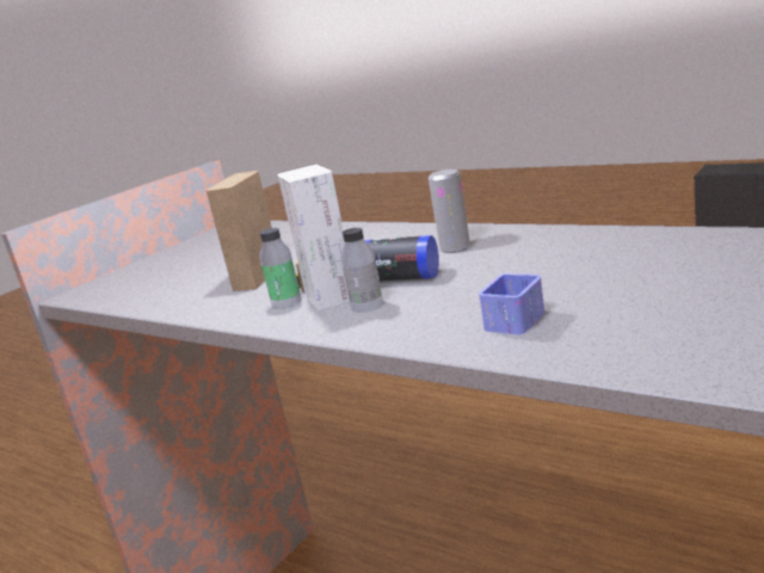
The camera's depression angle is 20 deg.
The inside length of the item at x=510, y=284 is 67 mm.
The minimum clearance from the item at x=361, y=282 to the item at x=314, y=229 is 12 mm.
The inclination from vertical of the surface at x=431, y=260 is 1 deg.
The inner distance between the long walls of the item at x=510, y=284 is 50 mm.
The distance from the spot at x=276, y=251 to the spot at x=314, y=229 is 83 mm.
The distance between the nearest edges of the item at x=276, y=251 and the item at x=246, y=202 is 87 mm.
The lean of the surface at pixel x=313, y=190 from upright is 0 deg.
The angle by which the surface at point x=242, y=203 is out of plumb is 0 deg.
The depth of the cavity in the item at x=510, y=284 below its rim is 46 mm.
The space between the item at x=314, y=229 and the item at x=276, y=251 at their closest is 8 mm.
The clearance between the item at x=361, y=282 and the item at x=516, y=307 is 186 mm.
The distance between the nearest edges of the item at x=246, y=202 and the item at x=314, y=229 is 124 mm.
